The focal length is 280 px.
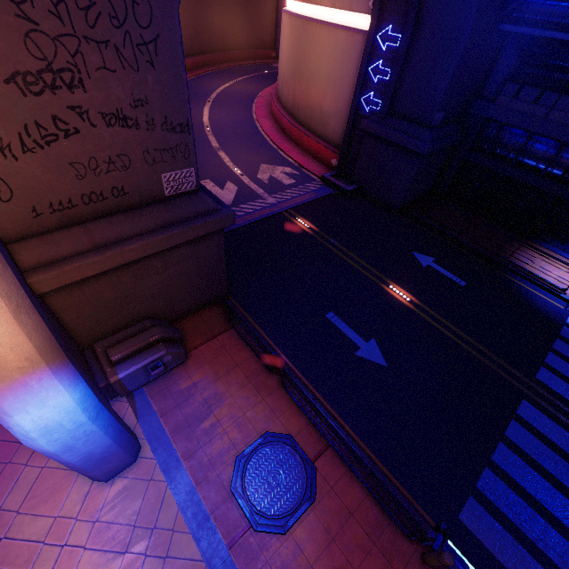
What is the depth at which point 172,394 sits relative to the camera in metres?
8.61

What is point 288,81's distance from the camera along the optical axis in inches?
949

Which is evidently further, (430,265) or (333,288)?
(430,265)

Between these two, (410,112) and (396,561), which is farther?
(410,112)

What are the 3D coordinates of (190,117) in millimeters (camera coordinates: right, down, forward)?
(-2287, -4065, 6938)

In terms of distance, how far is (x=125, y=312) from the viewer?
8680mm

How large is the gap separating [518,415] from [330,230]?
36.1 ft

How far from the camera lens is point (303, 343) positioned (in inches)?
415

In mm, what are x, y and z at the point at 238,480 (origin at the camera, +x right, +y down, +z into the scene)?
(-1160, 4966, 7207)

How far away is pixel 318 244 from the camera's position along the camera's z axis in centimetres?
1482

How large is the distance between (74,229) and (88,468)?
5313mm

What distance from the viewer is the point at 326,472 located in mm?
7598

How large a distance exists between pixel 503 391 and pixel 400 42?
16.6 metres

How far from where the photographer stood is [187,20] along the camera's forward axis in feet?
118

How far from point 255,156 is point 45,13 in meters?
17.9

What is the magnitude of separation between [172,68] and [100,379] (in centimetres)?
766

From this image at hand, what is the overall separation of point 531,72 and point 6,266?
22687mm

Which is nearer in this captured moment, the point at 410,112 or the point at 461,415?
the point at 461,415

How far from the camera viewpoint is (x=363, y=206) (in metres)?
18.0

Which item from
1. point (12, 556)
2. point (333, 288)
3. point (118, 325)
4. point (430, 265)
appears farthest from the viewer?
point (430, 265)

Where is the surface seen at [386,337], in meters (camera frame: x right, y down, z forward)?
(3.97, 2.06, 11.10)

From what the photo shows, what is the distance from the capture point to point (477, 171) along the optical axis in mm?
17828

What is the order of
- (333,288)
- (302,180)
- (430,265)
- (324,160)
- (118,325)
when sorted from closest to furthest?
(118,325) < (333,288) < (430,265) < (302,180) < (324,160)
